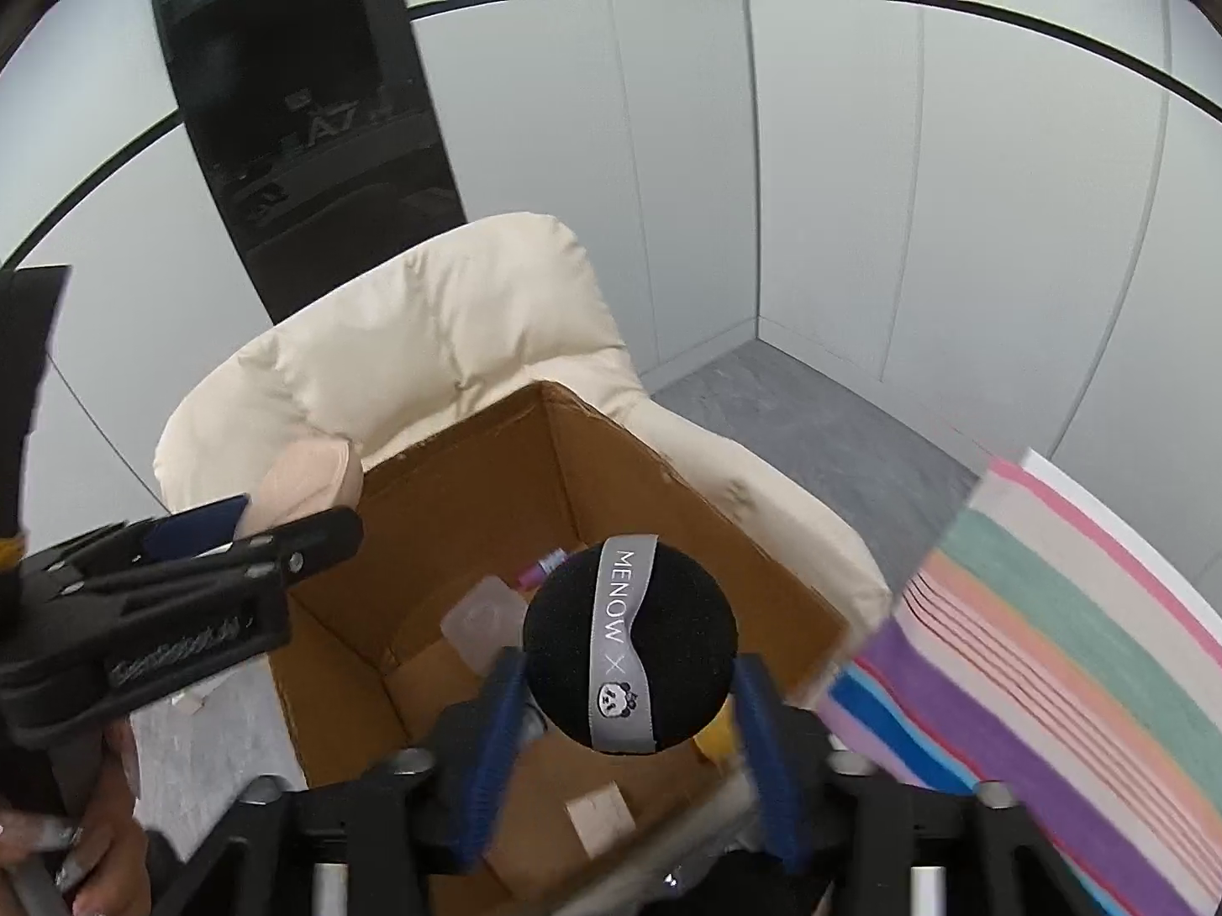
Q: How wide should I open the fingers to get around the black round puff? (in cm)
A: 5.0cm
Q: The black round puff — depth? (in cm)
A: 10.7cm
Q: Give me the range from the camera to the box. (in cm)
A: 37.8cm
